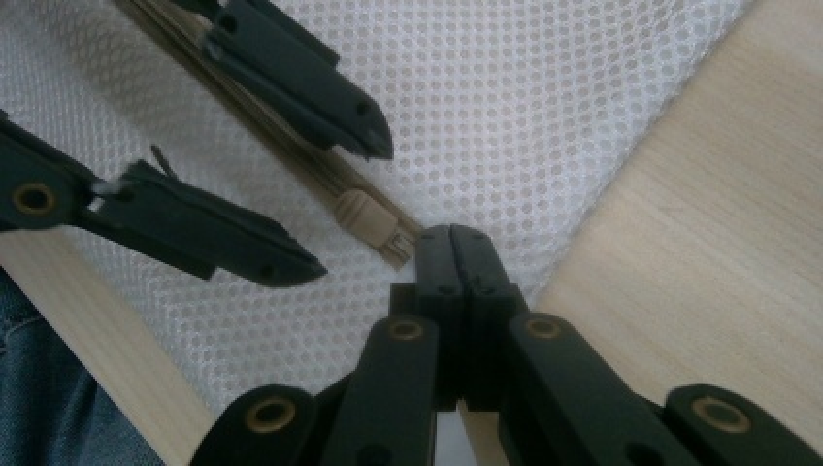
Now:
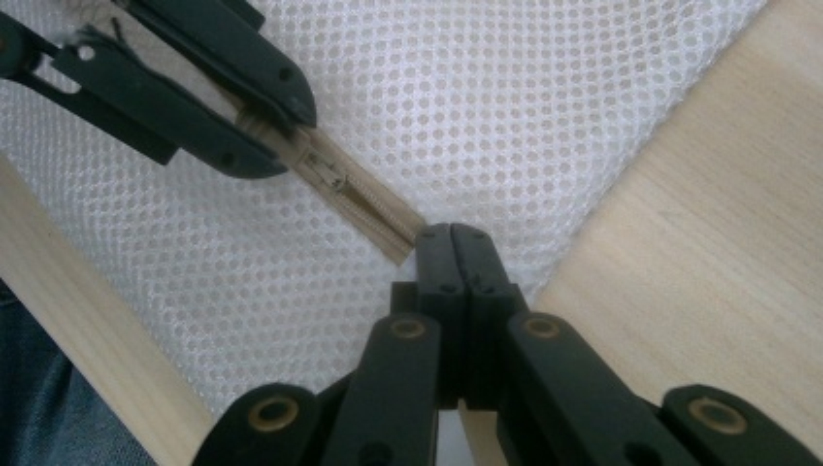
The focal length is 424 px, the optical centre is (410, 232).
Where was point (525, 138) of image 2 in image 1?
[519, 140]
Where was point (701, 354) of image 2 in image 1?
[710, 351]
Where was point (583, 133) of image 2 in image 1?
[573, 135]
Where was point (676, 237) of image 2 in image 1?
[678, 233]
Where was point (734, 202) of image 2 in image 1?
[737, 195]
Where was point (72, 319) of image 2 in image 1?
[91, 332]
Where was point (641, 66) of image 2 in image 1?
[632, 64]
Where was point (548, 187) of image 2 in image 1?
[542, 189]
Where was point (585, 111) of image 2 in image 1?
[575, 114]
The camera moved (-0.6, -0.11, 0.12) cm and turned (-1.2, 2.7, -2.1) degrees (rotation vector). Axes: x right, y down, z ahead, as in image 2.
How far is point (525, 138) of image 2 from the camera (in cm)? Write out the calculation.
Same point in image 1: (519, 140)
Lens distortion: small
With the camera's turn undone = (519, 140) rotated by (1.2, -2.7, 2.1) degrees = (502, 135)
Shift in x = 502 − 525 = -23 px
Pixels from centre = 502 − 410 = 92 px
Depth = (focal length × move right − pixels from centre × move ahead) ÷ shift = (424 × (-0.6) − 92 × 0.12) ÷ (-23) = (-254.4 − 11.04) ÷ (-23) = -265.44 ÷ (-23) = 11.5 cm
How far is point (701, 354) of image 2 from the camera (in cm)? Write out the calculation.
Same point in image 1: (710, 351)
Lens distortion: small
With the camera's turn undone = (710, 351) rotated by (1.2, -2.7, 2.1) degrees = (675, 348)
Shift in x = 675 − 701 = -26 px
Pixels from centre = 675 − 410 = 265 px
Depth = (focal length × move right − pixels from centre × move ahead) ÷ shift = (424 × (-0.6) − 265 × 0.12) ÷ (-26) = (-254.4 − 31.8) ÷ (-26) = -286.2 ÷ (-26) = 11.0 cm
